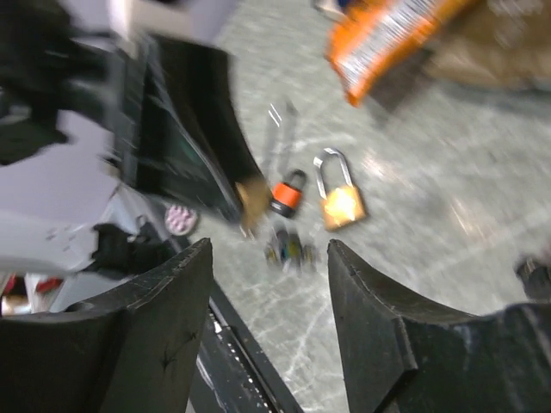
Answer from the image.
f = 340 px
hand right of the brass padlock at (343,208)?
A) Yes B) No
B
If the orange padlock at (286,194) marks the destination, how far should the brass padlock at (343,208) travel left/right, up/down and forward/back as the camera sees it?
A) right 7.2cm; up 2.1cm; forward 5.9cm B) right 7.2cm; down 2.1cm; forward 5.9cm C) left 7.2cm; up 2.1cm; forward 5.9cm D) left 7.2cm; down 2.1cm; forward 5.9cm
C
